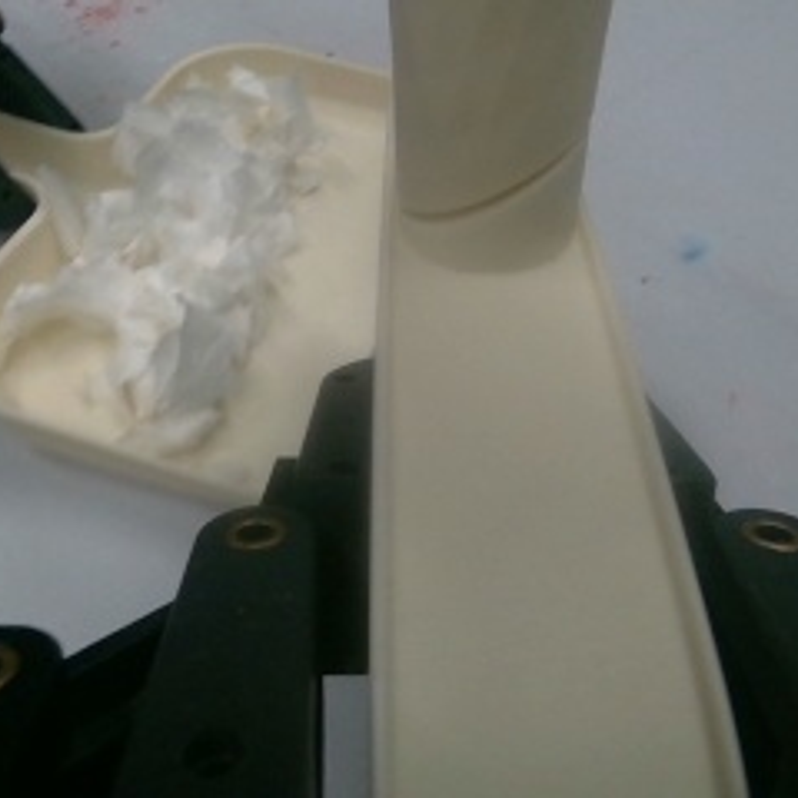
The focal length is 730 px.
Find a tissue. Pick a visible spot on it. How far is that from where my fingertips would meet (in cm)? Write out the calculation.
Where the fingertips would meet: pixel (471, 440), depth ≈ 11.2 cm
Tissue: pixel (177, 241), depth ≈ 21.8 cm
Ahead = object depth − fingertip depth = 21.8 − 11.2 = 10.6 cm
Right of the fingertips ≈ -8.0 cm
Down from the fingertips ≈ -5.4 cm
Distance = √(ahead² + right² + down²) = √(10.6² + (-8.0)² + (-5.4)²) = 14.3 cm
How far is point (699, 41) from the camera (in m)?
0.322
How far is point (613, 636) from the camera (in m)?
0.066
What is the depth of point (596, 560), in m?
0.071
